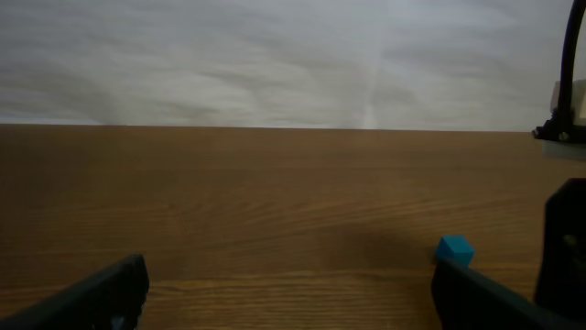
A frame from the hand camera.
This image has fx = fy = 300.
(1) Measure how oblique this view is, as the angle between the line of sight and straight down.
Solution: Roughly 60 deg.
